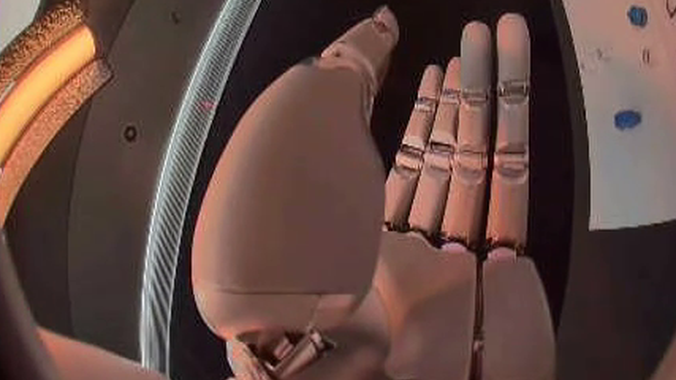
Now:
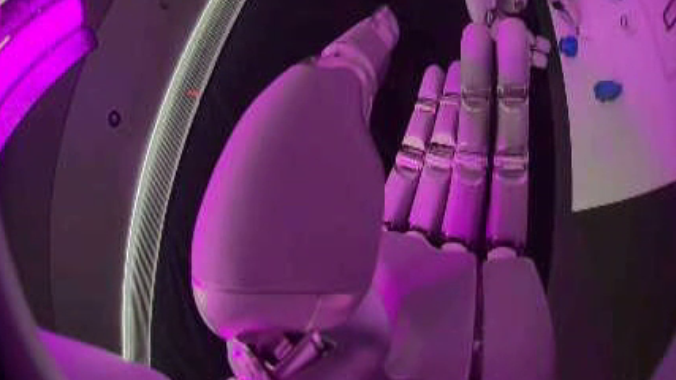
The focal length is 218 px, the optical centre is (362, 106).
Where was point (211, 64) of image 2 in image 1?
[224, 75]
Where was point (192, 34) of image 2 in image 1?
[204, 46]
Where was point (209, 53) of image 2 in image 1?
[222, 64]
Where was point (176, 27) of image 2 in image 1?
[188, 41]
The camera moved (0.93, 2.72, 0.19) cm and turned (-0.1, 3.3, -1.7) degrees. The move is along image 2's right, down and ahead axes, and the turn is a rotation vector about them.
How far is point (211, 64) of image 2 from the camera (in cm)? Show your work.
Same point in image 1: (224, 75)
Lens distortion: too large to triangulate
Depth by eye ≈ 109.9 cm
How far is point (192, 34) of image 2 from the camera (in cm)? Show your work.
Same point in image 1: (204, 46)
Lens distortion: too large to triangulate
Depth by eye ≈ 100.9 cm
